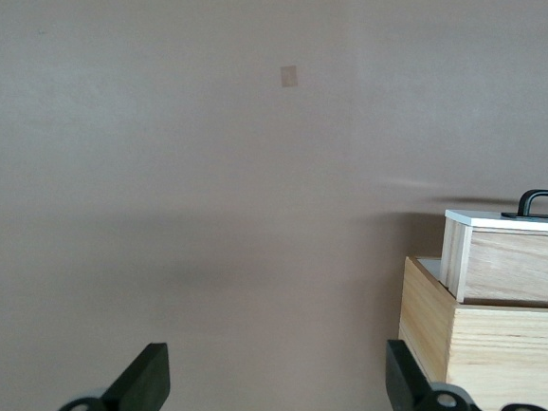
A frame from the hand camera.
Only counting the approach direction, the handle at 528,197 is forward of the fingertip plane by 26.6 cm.
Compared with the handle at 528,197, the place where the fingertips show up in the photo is lower.
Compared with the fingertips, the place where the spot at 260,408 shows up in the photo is lower.
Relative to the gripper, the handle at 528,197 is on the right.
